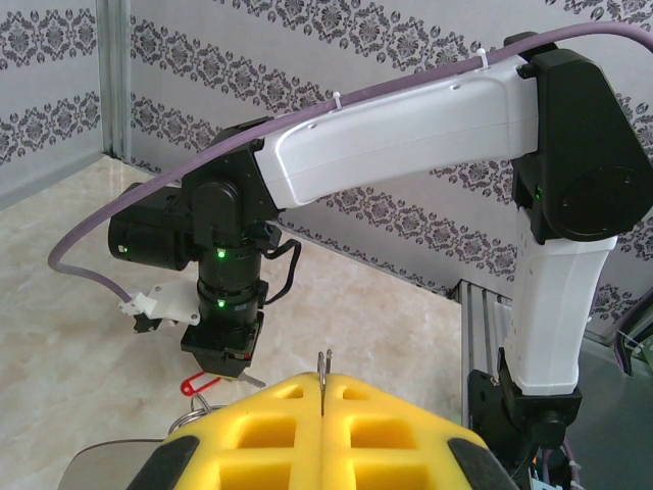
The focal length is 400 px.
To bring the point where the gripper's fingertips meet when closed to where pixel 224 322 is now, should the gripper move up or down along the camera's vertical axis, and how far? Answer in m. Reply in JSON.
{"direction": "down", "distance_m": 0.034}

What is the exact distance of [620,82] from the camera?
527 mm

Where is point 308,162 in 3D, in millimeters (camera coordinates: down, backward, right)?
(-58, -275, -8)

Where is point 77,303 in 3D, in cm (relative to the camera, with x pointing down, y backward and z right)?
(6.8, -49.2, -30.0)

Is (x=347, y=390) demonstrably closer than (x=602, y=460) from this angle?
Yes

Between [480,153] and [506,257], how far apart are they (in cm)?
50.3

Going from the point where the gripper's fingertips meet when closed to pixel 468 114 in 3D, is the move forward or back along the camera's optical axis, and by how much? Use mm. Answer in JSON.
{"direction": "forward", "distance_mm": 156}

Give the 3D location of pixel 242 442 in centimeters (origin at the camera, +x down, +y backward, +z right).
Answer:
(3.5, -7.2, -1.4)

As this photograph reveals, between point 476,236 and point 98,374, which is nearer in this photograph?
point 98,374

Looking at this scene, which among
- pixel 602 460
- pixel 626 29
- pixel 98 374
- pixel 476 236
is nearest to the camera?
pixel 626 29

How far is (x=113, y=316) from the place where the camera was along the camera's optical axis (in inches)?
19.37

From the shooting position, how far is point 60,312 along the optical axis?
1.560 ft

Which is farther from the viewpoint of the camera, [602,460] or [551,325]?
[602,460]

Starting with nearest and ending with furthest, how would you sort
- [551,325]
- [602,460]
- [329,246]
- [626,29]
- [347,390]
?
[347,390], [626,29], [551,325], [602,460], [329,246]

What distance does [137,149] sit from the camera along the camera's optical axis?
816 mm

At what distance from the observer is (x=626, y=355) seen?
684 millimetres

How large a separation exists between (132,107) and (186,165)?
594mm

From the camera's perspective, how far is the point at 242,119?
28.23 inches

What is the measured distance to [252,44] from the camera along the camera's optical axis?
640 mm

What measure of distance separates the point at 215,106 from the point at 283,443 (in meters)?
0.727

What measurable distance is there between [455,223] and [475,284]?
136 millimetres

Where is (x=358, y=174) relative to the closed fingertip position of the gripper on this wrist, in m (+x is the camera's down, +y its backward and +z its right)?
(-0.086, -0.184, 0.026)

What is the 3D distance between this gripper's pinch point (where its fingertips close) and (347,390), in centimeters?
1.3

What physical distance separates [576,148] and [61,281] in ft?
1.859

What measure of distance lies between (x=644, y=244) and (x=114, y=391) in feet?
2.527

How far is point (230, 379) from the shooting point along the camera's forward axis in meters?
0.470

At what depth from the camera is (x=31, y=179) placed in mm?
653
